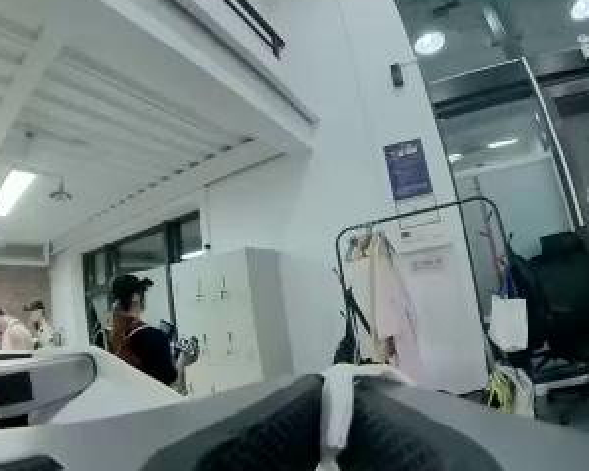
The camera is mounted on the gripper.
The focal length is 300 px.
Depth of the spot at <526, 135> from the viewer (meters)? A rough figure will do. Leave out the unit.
2.06

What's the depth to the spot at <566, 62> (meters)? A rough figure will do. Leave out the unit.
1.73

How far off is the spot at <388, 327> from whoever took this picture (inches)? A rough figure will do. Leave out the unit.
61

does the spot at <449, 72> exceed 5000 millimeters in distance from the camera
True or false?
false

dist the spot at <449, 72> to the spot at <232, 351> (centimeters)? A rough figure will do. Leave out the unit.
317

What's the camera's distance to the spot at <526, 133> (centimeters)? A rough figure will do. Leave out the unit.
206

